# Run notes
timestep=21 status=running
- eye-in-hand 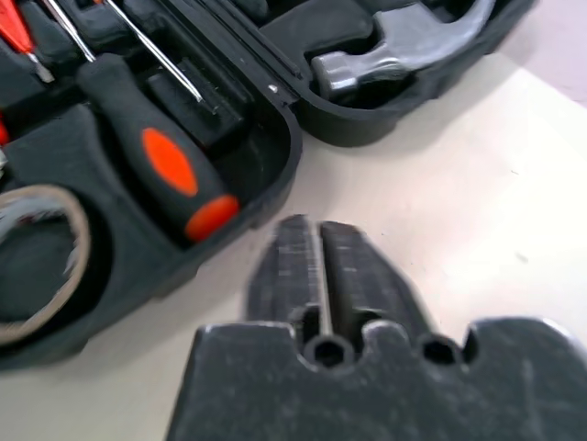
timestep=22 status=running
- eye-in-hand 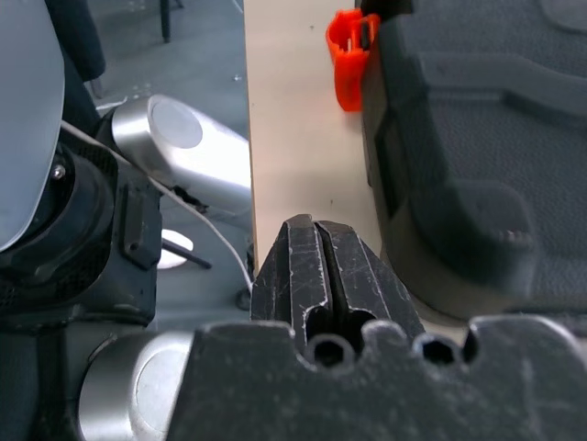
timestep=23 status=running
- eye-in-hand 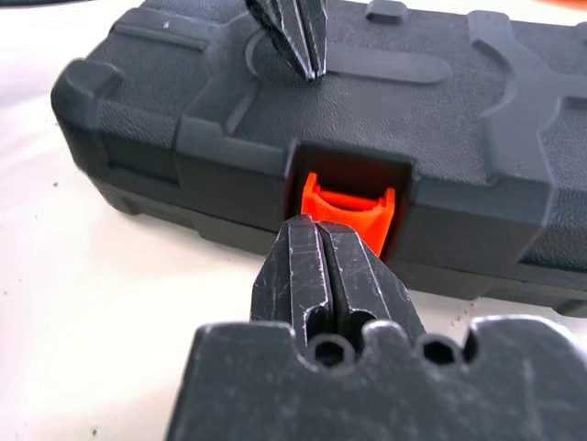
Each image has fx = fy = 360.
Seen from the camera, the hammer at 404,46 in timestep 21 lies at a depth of six inches.
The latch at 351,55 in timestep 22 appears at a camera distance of seven inches.
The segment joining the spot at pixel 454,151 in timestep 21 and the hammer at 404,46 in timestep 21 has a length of two inches.
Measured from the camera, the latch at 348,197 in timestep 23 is five inches away.
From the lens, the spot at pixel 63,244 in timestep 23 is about seven inches away.
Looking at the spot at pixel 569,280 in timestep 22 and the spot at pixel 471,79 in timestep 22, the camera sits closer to the spot at pixel 569,280 in timestep 22.
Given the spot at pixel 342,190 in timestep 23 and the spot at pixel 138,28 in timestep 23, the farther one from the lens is the spot at pixel 138,28 in timestep 23.
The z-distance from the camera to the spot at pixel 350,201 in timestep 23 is five inches.
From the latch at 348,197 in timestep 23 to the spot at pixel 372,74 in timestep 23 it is two inches.
